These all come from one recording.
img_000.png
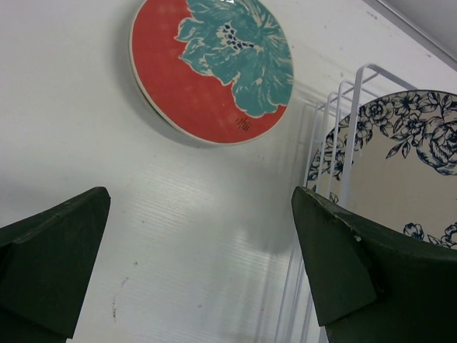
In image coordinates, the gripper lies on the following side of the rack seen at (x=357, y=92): left.
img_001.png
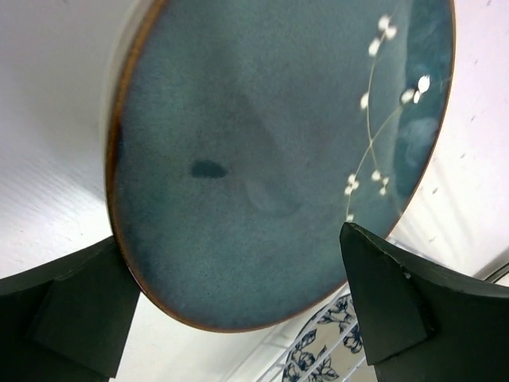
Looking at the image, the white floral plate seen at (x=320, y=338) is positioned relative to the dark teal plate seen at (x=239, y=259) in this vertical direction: down.
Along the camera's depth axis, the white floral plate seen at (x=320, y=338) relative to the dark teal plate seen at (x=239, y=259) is farther.
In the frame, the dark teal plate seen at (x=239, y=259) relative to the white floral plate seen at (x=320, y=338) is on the left.
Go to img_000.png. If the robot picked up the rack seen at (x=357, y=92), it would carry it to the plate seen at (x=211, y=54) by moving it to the left in the frame.
